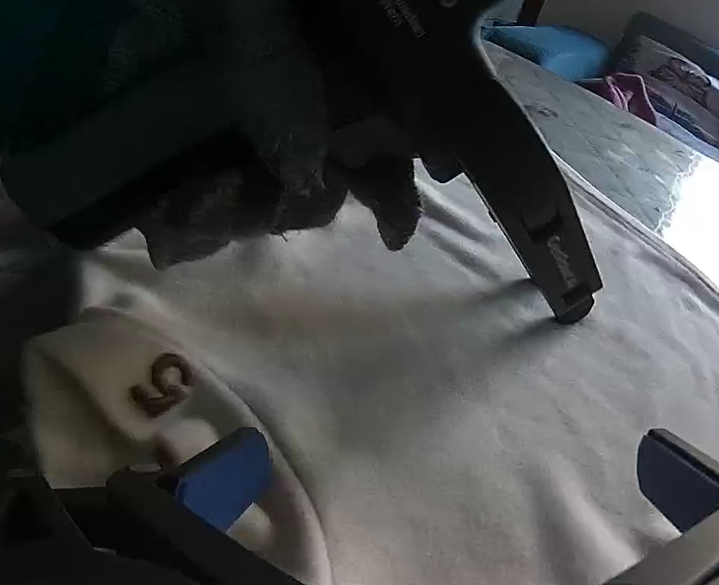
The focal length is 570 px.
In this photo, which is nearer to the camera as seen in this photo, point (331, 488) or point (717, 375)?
point (331, 488)

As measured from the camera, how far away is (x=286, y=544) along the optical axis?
5.39 inches

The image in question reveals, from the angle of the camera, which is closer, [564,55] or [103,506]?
[103,506]

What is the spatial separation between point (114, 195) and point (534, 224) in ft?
0.388

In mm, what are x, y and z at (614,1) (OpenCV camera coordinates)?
(884, -1074, 1725)

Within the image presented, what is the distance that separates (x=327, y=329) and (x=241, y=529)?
0.088 meters

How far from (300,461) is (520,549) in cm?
7.0

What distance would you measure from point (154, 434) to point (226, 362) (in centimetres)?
3.9

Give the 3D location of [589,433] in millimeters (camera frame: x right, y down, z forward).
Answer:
(83, 52, 192)

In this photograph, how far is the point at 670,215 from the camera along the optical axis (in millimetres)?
384

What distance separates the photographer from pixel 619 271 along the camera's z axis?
28.8cm

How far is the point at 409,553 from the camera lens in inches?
5.70

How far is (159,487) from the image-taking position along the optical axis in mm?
94

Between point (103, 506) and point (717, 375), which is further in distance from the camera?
point (717, 375)

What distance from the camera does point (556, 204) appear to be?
0.509ft

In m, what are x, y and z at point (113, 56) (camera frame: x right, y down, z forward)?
(-0.061, -0.056, 0.120)

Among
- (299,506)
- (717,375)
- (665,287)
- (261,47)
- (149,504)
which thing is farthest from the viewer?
(665,287)

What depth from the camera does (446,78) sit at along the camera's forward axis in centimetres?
13.7

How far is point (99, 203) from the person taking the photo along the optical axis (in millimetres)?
142

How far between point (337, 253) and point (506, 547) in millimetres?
140

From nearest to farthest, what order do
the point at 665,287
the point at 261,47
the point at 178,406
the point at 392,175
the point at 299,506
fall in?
the point at 261,47 → the point at 299,506 → the point at 178,406 → the point at 392,175 → the point at 665,287

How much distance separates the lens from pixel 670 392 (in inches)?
8.59
